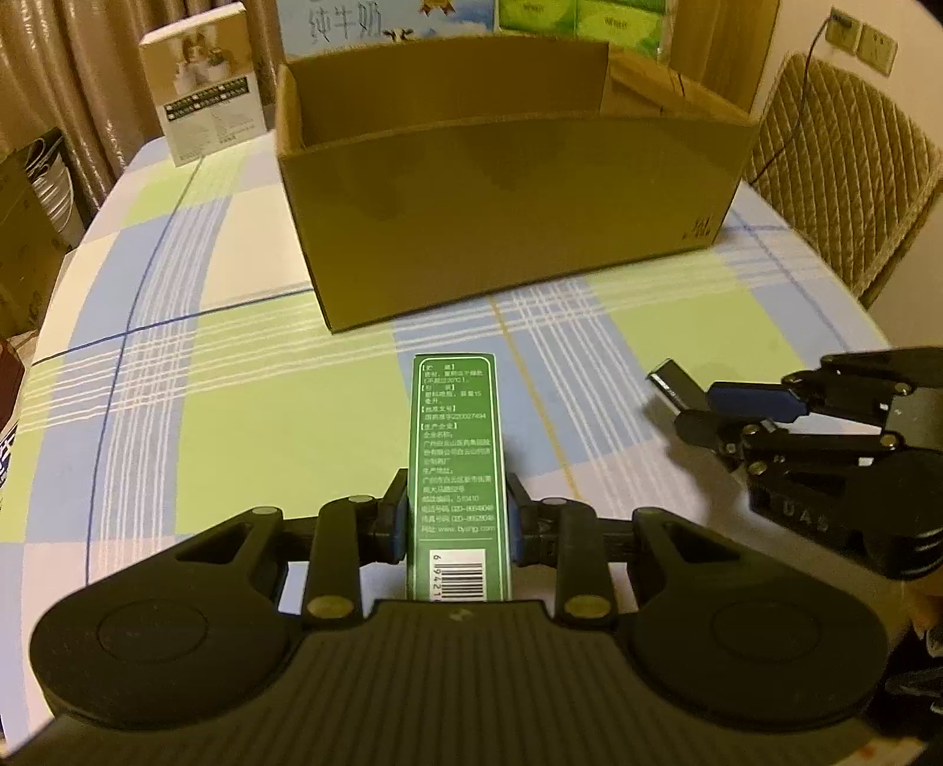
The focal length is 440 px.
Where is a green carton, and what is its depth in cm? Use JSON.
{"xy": [456, 454], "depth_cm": 13.2}
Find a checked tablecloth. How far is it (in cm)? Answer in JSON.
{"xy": [248, 424], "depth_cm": 23.8}
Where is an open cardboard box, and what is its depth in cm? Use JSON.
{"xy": [506, 218], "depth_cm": 24.6}
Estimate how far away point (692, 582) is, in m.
0.06
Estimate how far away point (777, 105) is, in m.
0.61
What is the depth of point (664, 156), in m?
0.24
